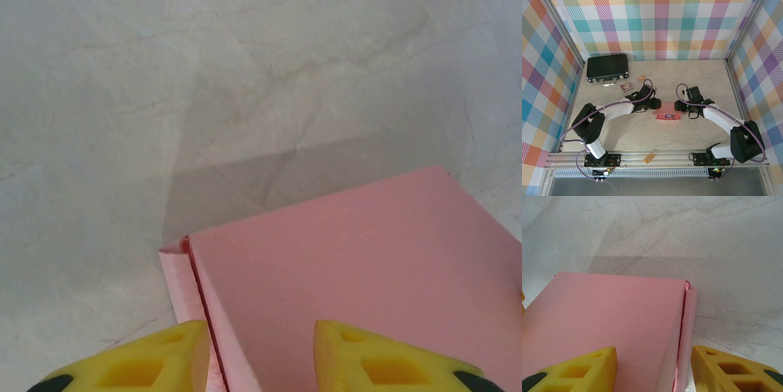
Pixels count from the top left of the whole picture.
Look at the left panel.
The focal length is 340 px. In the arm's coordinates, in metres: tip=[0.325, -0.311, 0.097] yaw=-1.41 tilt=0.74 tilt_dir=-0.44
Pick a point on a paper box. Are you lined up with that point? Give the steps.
Paper box: pixel (358, 261)
Where the gripper would land if lowered vertically: (243, 330)
Gap right in the image: about 0.050 m
Gap up in the image: about 0.020 m
Image right, in the arm's axes = (cos(yaw), sin(yaw)) = (cos(-1.41), sin(-1.41)) = (0.160, -0.987)
Image up, in the arm's axes = (-sin(yaw), cos(yaw)) = (0.987, 0.160)
Move = gap right * image right + gap up * image up = 0.050 * (0.160, -0.987) + 0.020 * (0.987, 0.160) = (0.028, -0.046) m
Goal = tip + move = (0.325, -0.311) + (0.028, -0.046) = (0.353, -0.357) m
Length of the move = sqrt(0.028^2 + (-0.046)^2) = 0.054 m
Lined up (within 0.02 m)? 0.054 >= 0.02, so no
